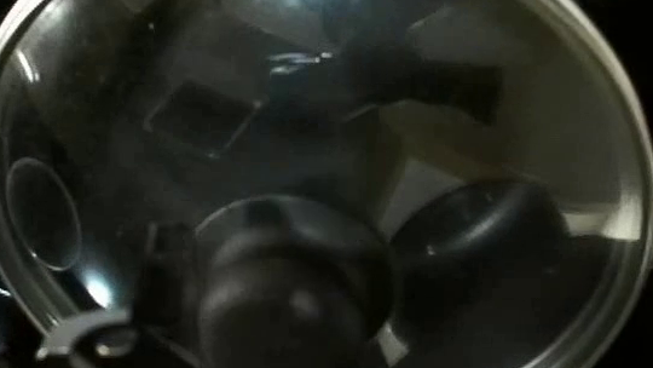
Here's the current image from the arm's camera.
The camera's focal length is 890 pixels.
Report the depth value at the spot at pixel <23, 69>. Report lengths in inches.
Approximately 9.3 in

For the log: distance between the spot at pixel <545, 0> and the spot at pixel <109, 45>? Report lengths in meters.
Approximately 0.113 m

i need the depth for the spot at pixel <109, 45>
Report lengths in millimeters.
Approximately 237 mm

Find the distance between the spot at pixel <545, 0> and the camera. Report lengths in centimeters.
Approximately 20.9 cm

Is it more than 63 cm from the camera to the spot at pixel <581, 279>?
No

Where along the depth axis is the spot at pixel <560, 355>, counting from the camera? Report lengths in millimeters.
Approximately 269 mm

